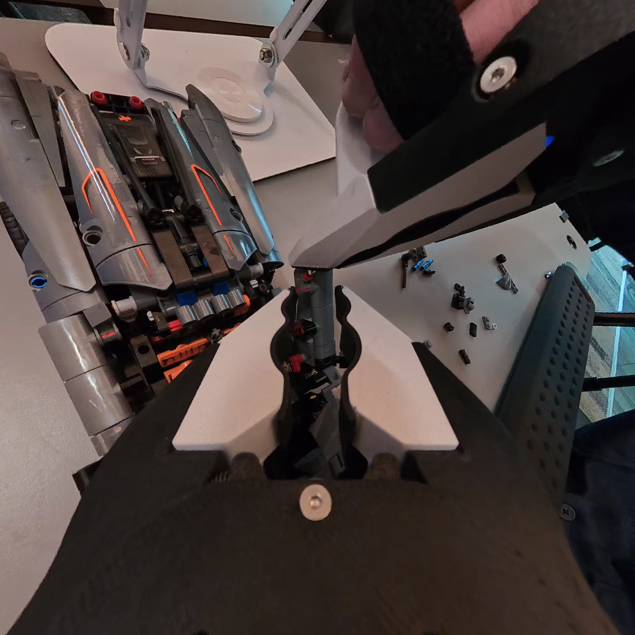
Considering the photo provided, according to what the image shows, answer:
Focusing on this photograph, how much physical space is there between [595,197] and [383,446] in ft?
0.85

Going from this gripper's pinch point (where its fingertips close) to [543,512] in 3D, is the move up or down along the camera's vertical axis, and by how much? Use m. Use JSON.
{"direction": "down", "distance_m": 0.053}

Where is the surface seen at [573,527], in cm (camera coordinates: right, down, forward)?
(25.5, 20.9, 26.5)

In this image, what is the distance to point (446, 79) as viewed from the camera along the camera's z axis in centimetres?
6.4

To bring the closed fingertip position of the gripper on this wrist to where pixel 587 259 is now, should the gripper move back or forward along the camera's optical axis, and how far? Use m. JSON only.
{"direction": "forward", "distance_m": 0.436}

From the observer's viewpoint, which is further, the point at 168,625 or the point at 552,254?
the point at 552,254

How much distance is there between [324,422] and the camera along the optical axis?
0.15 metres

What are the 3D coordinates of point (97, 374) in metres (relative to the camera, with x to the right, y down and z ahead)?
(-0.087, 0.022, 0.105)

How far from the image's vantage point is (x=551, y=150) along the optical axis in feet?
0.28

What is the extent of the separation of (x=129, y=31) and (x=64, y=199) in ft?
0.54

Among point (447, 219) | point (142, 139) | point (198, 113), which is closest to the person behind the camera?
point (447, 219)

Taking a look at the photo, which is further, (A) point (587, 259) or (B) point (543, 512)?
(A) point (587, 259)

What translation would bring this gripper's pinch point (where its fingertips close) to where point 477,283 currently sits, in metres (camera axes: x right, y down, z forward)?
(0.214, -0.030, 0.204)

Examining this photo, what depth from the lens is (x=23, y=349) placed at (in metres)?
0.14

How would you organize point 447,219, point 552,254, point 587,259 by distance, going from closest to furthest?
point 447,219 → point 552,254 → point 587,259

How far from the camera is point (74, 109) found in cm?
11.9

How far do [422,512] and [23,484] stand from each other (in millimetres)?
176

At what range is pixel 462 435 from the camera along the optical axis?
64 millimetres

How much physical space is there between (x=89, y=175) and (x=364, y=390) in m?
0.14

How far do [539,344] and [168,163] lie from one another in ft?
1.37

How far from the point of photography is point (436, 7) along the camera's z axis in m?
0.06

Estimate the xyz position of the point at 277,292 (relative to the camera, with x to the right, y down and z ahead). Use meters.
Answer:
(-0.025, -0.016, 0.168)

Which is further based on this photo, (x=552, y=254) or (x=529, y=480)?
(x=552, y=254)

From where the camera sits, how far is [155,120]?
5.55 inches

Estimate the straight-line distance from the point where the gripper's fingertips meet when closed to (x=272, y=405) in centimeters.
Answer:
9.0

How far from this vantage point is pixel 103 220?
0.367 feet

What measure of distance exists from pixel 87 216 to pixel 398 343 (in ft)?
0.45
